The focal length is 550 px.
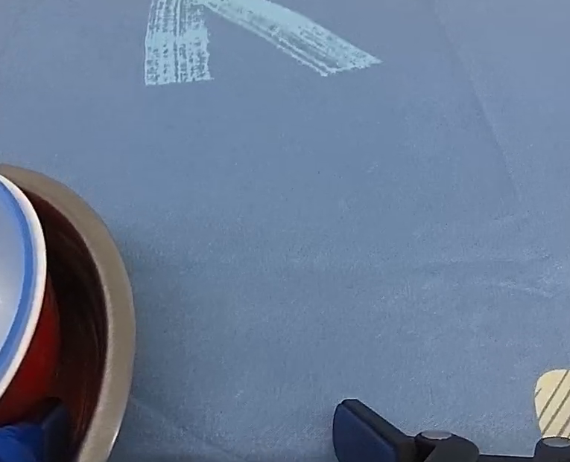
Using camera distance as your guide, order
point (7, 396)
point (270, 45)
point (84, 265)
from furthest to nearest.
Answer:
point (270, 45), point (84, 265), point (7, 396)

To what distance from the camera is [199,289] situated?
0.19 m

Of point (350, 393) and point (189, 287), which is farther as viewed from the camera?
point (189, 287)

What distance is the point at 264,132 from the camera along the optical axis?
9.39 inches

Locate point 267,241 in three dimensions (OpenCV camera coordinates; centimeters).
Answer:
(-0.7, 0.4, 20.4)

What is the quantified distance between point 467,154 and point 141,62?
168 millimetres

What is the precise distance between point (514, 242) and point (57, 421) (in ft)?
0.56

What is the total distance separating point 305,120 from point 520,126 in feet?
0.33

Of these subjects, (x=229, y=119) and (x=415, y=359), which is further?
(x=229, y=119)

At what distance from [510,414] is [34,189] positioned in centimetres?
16.1

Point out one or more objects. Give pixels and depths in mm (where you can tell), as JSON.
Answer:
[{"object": "red bowl", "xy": [39, 352]}, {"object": "steel bowl", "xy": [112, 308], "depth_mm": 122}, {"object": "table", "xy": [356, 233], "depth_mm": 205}]

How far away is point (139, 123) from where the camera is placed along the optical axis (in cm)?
24.5

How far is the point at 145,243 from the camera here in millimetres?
205

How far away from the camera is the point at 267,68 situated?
266 millimetres

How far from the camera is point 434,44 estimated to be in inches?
10.86

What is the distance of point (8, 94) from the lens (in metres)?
0.27

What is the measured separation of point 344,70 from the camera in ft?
0.86

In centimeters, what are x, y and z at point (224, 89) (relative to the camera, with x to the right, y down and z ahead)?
(-2.7, -6.7, 25.7)
